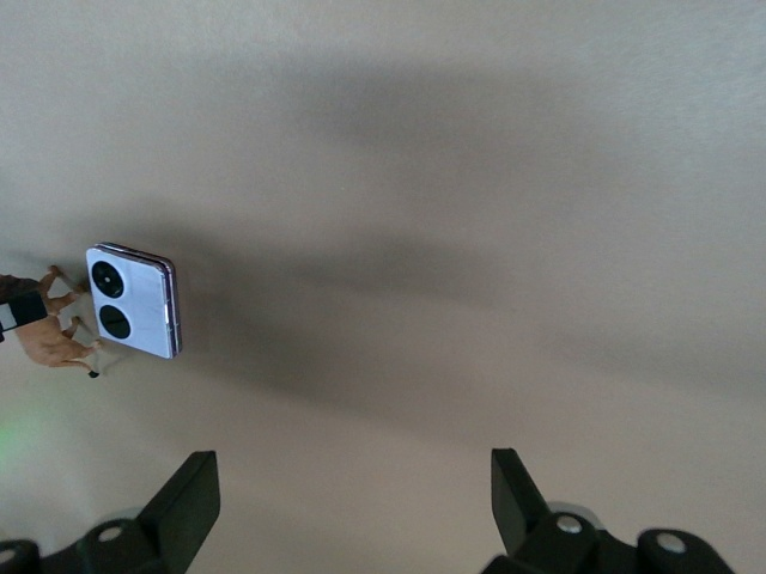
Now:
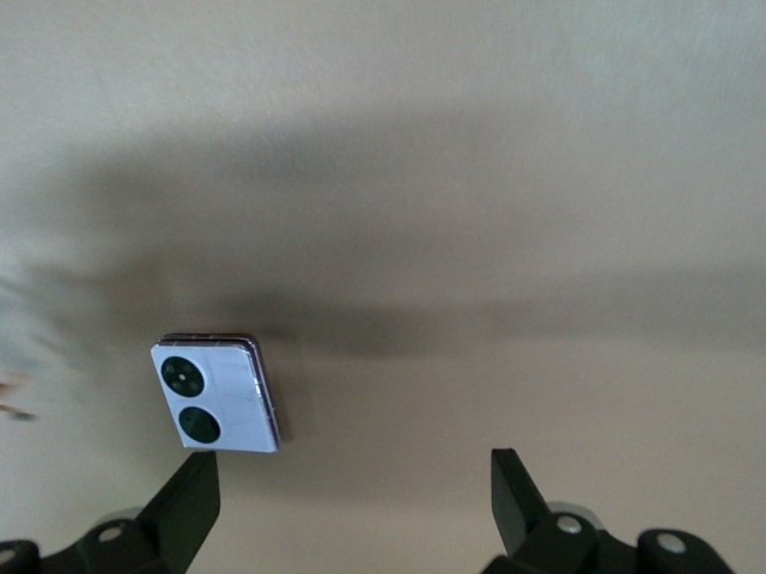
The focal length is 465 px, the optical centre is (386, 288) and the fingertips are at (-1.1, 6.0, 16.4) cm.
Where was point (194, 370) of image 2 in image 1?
[117, 276]
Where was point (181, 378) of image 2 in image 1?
[106, 280]
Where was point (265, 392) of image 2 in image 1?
[172, 310]
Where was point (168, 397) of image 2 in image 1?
[93, 293]
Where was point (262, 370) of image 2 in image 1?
[174, 291]
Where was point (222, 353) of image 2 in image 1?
[142, 269]
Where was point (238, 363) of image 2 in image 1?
[153, 280]
